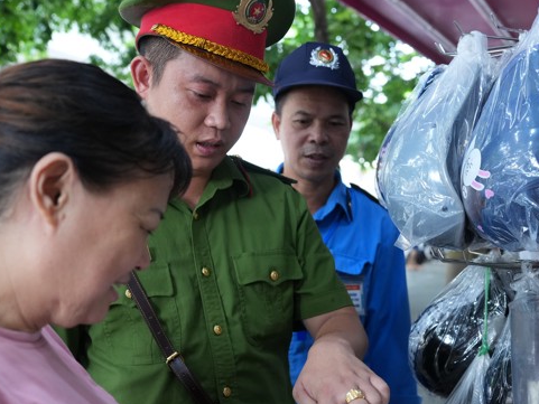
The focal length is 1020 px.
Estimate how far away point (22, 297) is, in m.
0.857
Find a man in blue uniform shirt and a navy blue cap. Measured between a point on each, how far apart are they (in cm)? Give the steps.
Man in blue uniform shirt: at (346, 217), depth ≈ 209.0 cm
Navy blue cap: at (316, 71), depth ≈ 198.1 cm
Offset across the image ≈ 28.4 cm
Depth offset = 209.0 − 198.1 = 10.9 cm
Straight-line distance = √(offset across the image² + depth offset²) = √(28.4² + 10.9²) = 30.4 cm
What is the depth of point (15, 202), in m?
0.832
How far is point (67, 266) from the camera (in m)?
0.852
